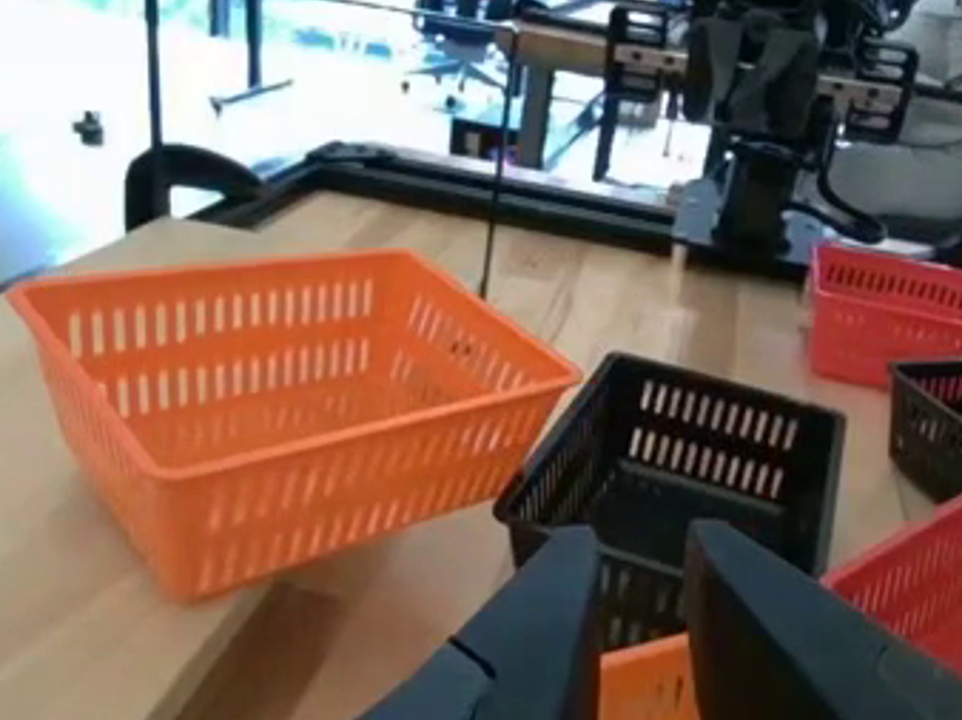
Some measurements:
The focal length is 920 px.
### Fingertips to the orange basket at (360, 351), what's the distance, in metres? Digits only.
0.353

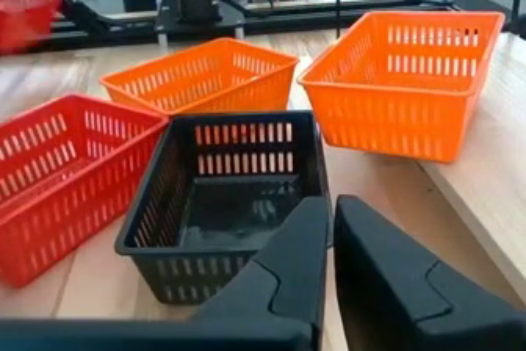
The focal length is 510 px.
### Fingertips to the black basket at (235, 168), what's the distance, in metres? Digits only.
0.326

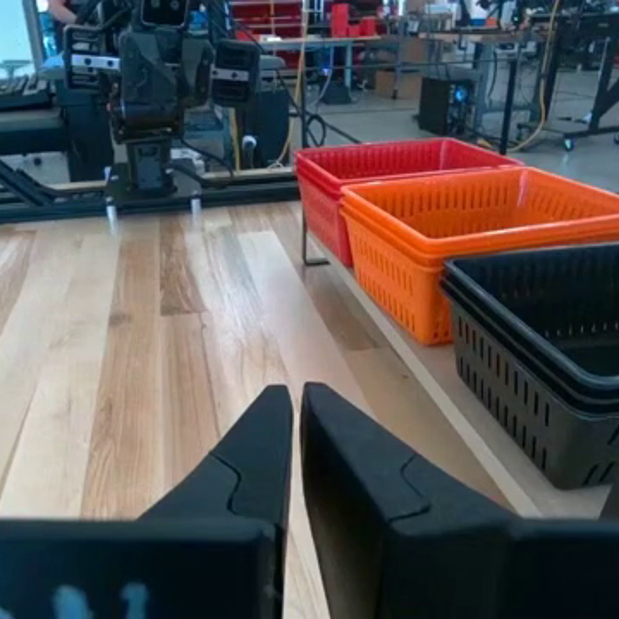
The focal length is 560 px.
### Fingertips to the orange basket at (404, 238), what's the distance, in metres? Digits only.
0.240

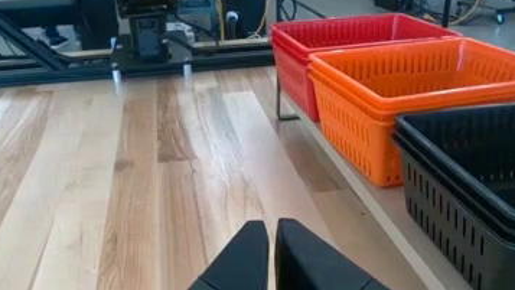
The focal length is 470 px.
### Fingertips to the orange basket at (469, 62), what's the distance, in metres? Digits only.
0.404

